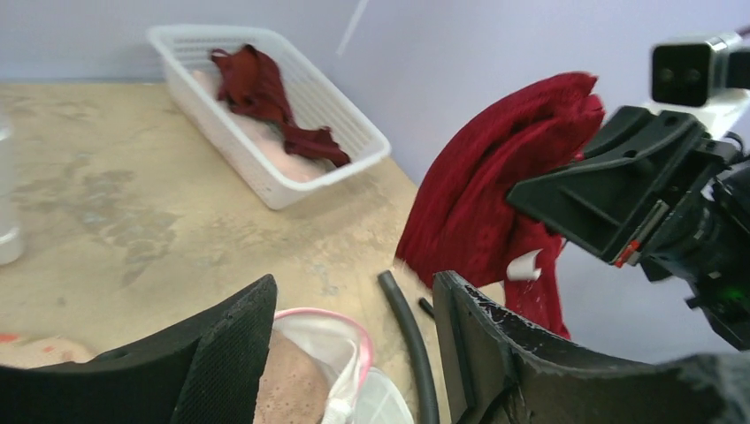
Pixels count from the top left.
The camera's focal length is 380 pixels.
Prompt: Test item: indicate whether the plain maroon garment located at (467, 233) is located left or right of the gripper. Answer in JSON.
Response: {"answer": "right"}

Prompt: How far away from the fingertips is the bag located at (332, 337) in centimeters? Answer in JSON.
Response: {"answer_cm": 27.9}

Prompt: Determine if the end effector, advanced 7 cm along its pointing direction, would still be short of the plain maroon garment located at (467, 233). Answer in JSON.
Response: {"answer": false}

